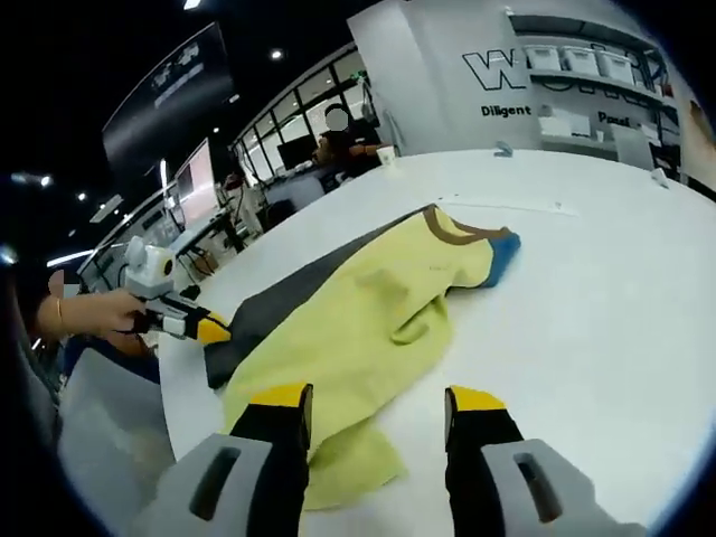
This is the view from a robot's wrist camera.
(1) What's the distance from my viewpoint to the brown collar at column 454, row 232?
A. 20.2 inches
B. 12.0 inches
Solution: B. 12.0 inches
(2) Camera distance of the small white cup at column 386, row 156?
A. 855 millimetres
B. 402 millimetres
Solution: A. 855 millimetres
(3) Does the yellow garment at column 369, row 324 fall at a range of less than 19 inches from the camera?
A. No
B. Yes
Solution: B. Yes
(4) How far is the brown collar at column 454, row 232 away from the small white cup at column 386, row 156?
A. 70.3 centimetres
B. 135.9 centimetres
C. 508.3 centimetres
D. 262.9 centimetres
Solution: A. 70.3 centimetres
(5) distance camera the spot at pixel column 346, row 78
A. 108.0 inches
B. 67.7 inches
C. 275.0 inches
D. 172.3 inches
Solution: A. 108.0 inches
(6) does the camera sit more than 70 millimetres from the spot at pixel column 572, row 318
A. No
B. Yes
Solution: B. Yes
